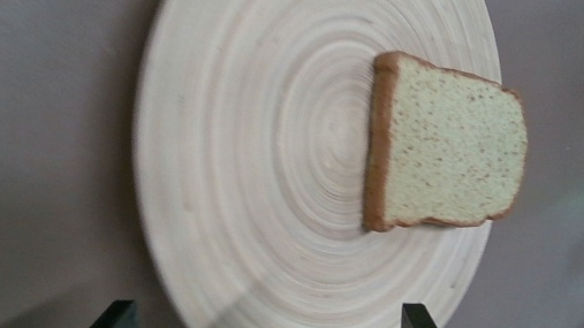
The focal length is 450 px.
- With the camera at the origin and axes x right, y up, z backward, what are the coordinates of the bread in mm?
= 103, 10, -307
